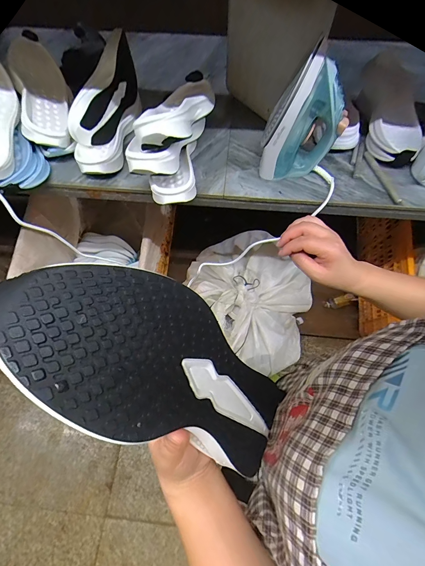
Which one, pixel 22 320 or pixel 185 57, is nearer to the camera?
pixel 22 320

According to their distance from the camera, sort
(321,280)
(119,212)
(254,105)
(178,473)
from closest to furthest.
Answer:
(178,473), (321,280), (254,105), (119,212)

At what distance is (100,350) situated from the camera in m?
0.186

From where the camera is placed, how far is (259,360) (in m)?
1.136

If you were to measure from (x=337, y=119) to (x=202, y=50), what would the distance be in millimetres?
543

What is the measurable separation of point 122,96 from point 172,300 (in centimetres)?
62.9

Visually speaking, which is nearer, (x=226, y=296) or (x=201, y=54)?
(x=201, y=54)

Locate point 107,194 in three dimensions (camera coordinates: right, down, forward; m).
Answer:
(-0.227, -0.191, 0.649)

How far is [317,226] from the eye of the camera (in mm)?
399

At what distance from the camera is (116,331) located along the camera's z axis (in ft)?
0.636

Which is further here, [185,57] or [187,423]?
[185,57]

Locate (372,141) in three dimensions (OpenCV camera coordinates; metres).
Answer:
(0.325, -0.288, 0.611)

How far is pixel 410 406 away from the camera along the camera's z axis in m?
0.225

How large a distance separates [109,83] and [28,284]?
58.4cm

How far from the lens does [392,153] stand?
598 mm

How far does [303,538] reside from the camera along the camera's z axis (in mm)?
210

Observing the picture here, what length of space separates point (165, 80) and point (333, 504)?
99.5 centimetres

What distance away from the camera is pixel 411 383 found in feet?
0.769

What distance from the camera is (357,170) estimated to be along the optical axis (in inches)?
25.15

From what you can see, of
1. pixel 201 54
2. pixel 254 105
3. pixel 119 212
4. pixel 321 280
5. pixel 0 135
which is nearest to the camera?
pixel 321 280

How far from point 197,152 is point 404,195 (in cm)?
44.6

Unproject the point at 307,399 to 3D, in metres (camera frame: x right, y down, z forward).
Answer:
(0.103, 0.126, 0.326)

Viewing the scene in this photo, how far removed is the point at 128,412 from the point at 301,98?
508mm
